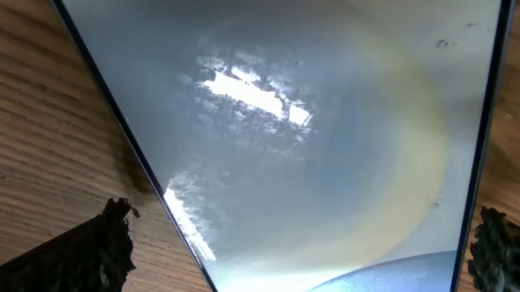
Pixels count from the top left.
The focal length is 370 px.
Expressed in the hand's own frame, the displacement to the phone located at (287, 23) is 3 mm to the left, 55 mm up and 1 mm back.
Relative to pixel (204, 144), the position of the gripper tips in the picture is lower.
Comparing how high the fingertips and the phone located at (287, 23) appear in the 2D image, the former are lower.
